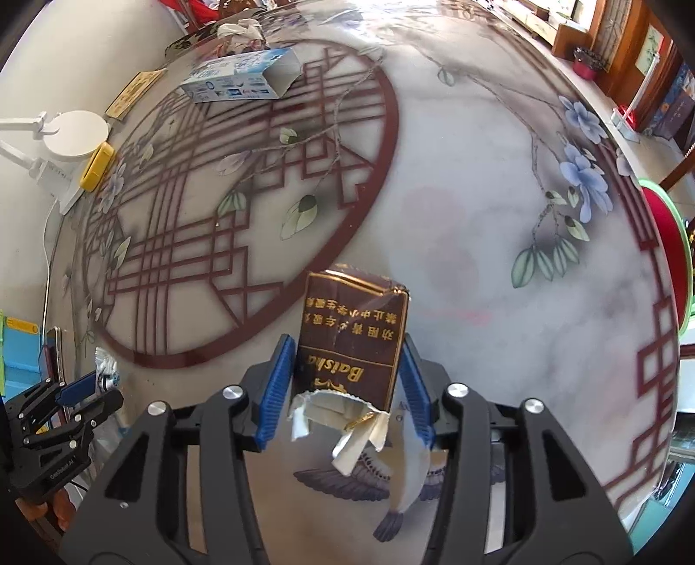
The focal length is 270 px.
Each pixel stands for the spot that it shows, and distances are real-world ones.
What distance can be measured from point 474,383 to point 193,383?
0.580 feet

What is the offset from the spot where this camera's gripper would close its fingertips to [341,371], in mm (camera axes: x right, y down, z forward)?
(-3, 0, -34)

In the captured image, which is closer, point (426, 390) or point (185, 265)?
point (426, 390)

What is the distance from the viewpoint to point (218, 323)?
16.0 centimetres

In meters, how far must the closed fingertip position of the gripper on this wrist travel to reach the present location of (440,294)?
0.057

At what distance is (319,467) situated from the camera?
0.124 m

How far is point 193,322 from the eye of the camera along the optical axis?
6.45 inches

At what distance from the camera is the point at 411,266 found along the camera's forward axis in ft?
0.478

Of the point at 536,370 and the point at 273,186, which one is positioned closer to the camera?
the point at 536,370

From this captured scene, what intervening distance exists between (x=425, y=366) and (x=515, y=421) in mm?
39

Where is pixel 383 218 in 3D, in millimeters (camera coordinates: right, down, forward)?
(23, -32, 157)

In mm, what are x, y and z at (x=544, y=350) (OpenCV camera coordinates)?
(114, 45, 117)

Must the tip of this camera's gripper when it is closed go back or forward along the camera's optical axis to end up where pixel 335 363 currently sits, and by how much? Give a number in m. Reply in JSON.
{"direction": "back", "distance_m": 0.033}

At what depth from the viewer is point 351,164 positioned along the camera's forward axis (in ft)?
0.566

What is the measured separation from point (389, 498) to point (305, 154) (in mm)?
234

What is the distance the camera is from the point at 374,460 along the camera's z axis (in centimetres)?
12.0

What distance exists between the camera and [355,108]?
0.188 metres

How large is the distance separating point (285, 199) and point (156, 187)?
166 mm

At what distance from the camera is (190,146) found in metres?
0.222

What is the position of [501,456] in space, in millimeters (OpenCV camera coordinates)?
(87, 102, 103)

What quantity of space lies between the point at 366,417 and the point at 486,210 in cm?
13.4

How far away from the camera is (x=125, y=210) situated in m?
0.223

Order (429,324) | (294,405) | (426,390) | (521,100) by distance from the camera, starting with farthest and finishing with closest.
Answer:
1. (521,100)
2. (429,324)
3. (294,405)
4. (426,390)

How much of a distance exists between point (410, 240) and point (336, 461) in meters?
0.121

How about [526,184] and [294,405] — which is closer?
[294,405]

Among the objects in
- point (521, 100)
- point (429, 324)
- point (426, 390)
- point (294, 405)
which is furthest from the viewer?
point (521, 100)

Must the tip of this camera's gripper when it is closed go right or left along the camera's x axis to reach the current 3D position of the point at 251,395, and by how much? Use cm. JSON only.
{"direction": "left", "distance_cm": 3.1}
